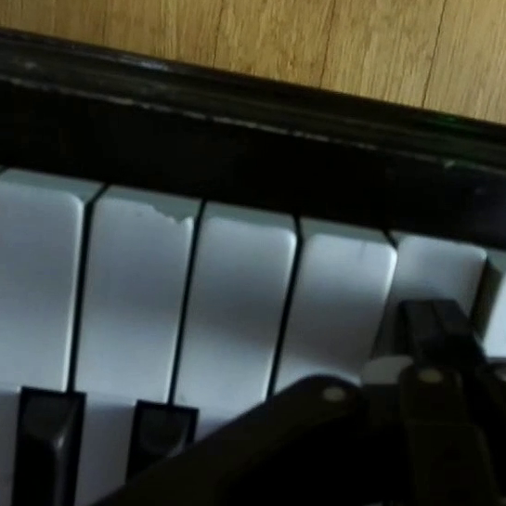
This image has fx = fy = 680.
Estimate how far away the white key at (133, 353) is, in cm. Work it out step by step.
Physical size ≈ 2.2 cm
Endpoints: (77, 344), (173, 360)
Size in pixels = √((173 - 77)² + (360 - 344)²) = 97 px
Distance from the camera = focal length × physical size / size in pixels = 680 × 2.2 / 97 = 15.4 cm
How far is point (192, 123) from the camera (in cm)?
16.3
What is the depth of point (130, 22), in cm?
82.7
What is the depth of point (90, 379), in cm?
16.0
